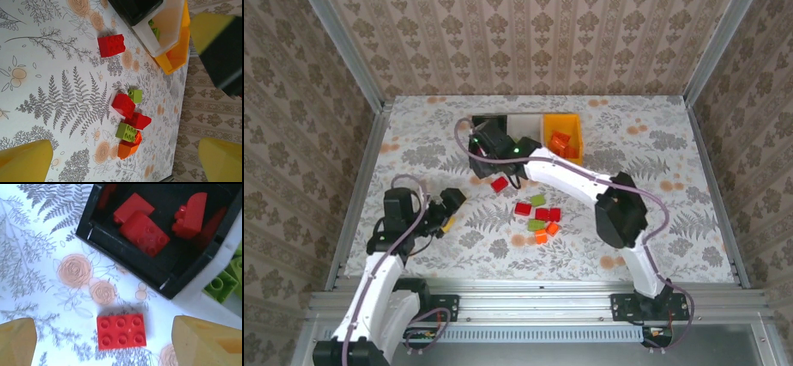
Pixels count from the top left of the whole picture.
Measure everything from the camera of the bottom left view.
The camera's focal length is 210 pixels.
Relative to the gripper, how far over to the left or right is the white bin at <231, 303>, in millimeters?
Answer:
right: 143 mm
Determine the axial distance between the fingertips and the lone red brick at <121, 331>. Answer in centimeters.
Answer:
8.6 cm
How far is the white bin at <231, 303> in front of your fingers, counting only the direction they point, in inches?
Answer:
4.5 in
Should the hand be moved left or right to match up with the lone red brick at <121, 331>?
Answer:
right
